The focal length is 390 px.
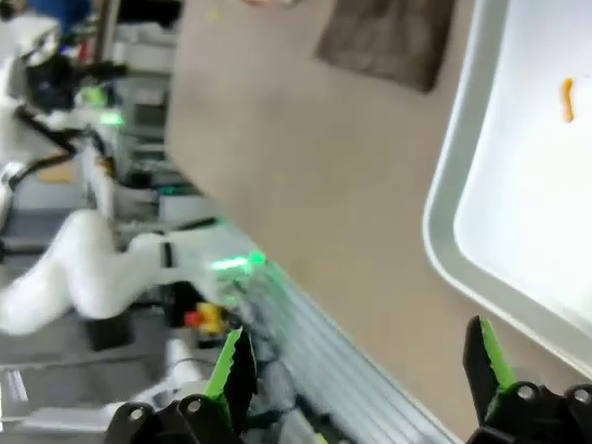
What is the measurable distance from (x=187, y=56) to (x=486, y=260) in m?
0.72

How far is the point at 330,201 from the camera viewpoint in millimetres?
438

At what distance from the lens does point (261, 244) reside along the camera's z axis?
1.857ft

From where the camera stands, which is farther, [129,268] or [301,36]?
[129,268]

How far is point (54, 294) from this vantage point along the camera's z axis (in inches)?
25.64

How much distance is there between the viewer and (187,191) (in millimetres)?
2246

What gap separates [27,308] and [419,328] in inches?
27.22

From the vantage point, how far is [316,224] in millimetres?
462

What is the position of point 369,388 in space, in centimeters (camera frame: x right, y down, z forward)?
(11.8, 26.2, 58.0)

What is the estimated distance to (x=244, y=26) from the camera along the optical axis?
22.50 inches

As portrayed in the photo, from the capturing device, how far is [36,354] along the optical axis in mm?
3088

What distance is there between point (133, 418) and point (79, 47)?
2.53m

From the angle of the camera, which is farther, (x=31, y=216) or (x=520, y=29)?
(x=31, y=216)

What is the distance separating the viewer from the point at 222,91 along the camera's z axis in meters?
0.64

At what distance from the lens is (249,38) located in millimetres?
559

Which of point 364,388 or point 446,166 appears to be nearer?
point 446,166

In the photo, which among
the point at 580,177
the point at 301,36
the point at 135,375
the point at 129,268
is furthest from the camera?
the point at 135,375

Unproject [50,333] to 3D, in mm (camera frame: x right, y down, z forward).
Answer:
(-2500, 1144, 3388)

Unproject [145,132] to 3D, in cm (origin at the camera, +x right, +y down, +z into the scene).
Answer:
(-85.6, -51.1, 210.6)

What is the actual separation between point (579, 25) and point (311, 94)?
312 millimetres

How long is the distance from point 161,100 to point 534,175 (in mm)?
2448

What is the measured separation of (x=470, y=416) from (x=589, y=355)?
0.13 metres

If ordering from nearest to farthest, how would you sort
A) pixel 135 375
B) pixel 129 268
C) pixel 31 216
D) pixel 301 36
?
pixel 301 36
pixel 129 268
pixel 135 375
pixel 31 216
